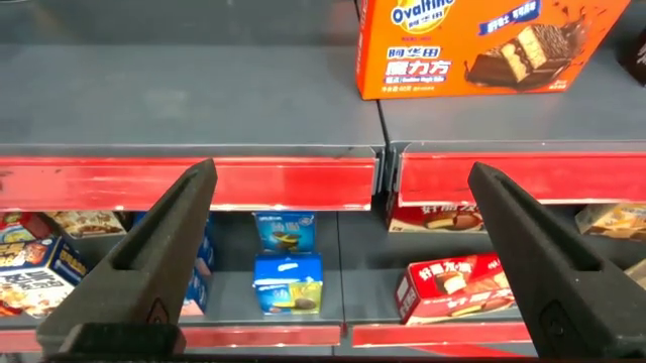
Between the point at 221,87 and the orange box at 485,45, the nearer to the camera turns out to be the orange box at 485,45.
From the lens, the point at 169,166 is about 0.24 m away.
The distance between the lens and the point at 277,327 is 0.59 m.
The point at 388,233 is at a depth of 0.70 m.
